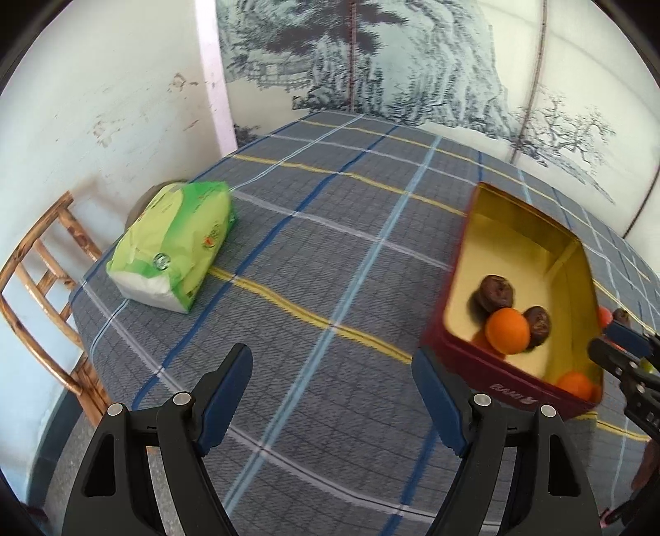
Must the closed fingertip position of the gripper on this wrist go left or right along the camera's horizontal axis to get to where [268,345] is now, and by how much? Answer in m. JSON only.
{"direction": "left", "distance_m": 0.048}

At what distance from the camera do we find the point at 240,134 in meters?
0.834

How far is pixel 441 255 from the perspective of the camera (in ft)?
0.811

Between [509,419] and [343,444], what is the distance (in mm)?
116

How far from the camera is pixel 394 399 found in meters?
0.160

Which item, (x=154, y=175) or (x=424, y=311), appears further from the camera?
(x=154, y=175)

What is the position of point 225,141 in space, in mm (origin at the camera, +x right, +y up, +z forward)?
(-441, 574, 880)

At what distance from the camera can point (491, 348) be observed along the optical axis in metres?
0.181

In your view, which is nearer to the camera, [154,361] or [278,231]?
[154,361]

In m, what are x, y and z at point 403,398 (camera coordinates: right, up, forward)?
(0.051, -0.085, 0.160)

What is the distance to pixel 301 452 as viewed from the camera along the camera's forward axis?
137 mm

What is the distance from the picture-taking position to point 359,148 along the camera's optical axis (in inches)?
16.12

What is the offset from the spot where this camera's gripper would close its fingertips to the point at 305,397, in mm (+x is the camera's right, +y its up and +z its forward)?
(-18, -48, 32)

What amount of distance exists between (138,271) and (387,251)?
0.770 feet

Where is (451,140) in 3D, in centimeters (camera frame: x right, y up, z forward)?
(28.3, 32.8, 48.5)

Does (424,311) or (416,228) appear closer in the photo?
(424,311)

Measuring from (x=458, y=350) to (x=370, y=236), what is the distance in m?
0.155

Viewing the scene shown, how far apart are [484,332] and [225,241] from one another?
0.274 metres

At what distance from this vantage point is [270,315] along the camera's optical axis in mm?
202

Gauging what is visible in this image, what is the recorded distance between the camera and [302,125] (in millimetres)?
496

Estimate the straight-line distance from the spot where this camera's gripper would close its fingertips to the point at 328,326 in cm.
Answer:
6.7

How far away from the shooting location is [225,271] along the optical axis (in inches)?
9.07

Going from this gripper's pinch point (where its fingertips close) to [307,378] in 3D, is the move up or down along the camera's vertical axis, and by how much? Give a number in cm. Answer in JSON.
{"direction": "down", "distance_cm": 3.6}

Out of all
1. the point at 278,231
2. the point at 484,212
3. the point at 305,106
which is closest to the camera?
the point at 278,231

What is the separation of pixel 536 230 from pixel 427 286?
0.663 ft

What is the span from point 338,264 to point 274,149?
0.296 m

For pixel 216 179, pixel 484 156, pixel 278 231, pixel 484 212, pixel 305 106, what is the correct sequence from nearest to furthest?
pixel 278 231
pixel 484 212
pixel 216 179
pixel 484 156
pixel 305 106
